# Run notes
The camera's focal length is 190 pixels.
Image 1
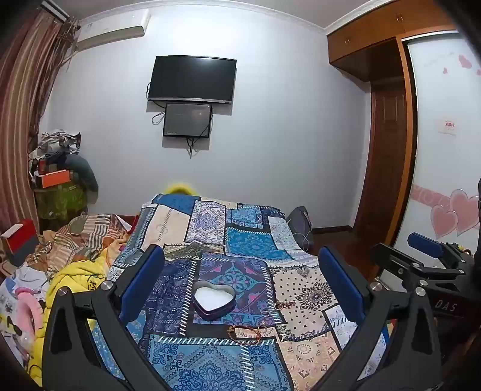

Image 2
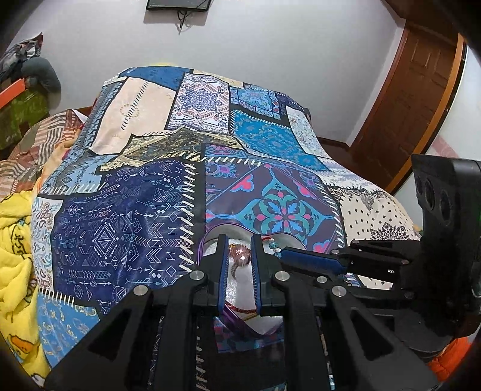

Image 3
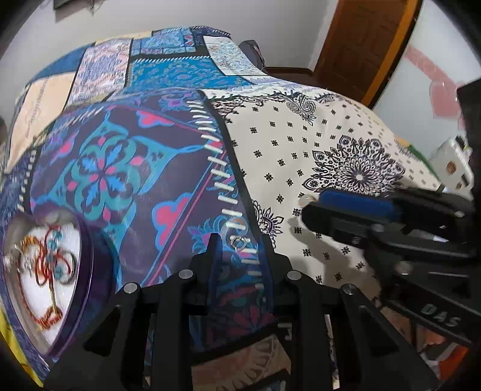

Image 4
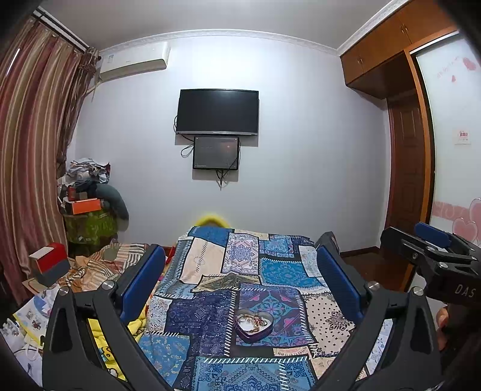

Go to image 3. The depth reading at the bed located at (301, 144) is 7 in.
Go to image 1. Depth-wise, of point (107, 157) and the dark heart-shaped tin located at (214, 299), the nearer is the dark heart-shaped tin located at (214, 299).
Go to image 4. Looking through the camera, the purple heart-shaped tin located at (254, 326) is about 14 in away.
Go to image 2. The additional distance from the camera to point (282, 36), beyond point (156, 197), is 31 in.
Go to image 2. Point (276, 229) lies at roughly 8 in from the camera.
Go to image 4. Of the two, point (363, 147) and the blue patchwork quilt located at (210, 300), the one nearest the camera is the blue patchwork quilt located at (210, 300).
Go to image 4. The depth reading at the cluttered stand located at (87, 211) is 45 in.
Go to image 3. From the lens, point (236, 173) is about 6 in away.
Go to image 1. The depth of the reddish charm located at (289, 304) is 15 in.
